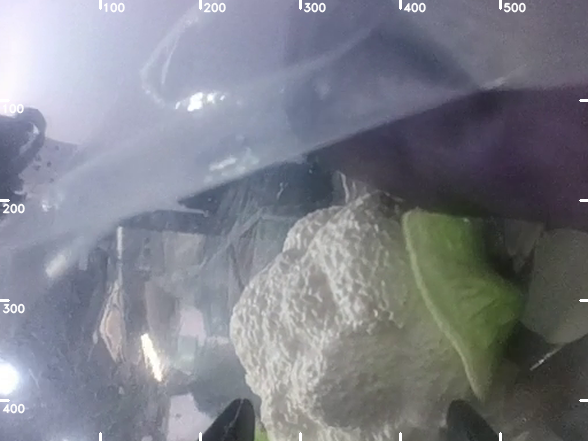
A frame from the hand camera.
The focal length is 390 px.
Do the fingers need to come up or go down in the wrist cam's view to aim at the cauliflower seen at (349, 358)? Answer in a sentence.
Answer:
That's a move up.
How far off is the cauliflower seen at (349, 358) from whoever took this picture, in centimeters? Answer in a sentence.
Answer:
It's 8.7 cm away.
